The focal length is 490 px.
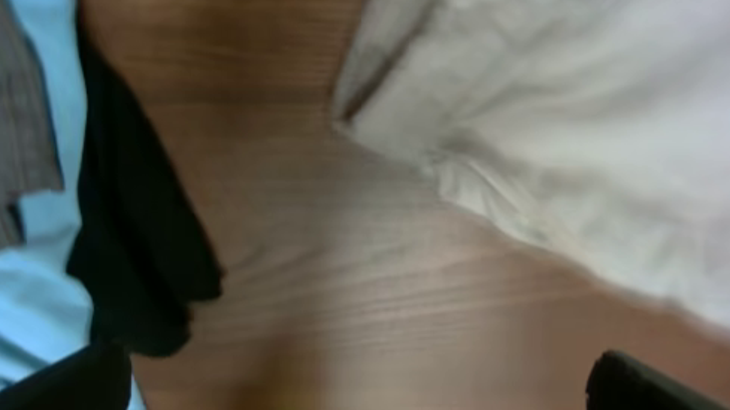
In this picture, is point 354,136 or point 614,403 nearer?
point 614,403

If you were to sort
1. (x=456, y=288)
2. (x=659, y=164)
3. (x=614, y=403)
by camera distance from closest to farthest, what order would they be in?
1. (x=614, y=403)
2. (x=659, y=164)
3. (x=456, y=288)

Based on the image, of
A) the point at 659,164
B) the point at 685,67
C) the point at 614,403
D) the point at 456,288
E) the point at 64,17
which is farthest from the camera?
the point at 456,288

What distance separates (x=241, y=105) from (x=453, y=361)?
20.8 cm

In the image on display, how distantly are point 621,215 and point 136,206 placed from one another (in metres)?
0.258

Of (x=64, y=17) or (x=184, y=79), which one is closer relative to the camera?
(x=64, y=17)

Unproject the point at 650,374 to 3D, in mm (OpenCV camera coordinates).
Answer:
(47, 28, 80)

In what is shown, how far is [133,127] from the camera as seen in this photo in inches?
9.31

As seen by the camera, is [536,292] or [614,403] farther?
[536,292]

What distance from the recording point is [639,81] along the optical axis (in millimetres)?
229

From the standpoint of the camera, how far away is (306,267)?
0.926ft

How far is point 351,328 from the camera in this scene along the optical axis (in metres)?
0.305

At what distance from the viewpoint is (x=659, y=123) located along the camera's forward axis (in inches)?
9.37

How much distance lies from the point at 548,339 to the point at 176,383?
24.8 centimetres

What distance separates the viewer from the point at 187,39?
0.726 feet

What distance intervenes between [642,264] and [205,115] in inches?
10.00

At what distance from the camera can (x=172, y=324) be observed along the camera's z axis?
0.910ft

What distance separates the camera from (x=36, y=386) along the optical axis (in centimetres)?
7.1

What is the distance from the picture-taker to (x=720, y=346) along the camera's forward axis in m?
0.308

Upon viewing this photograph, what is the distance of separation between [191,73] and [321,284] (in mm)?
137

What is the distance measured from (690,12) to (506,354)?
21.5 centimetres

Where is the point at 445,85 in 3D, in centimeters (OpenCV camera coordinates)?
(3.8, -5.7, 23.1)

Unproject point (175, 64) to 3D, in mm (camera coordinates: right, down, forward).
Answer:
(-90, -66, 227)
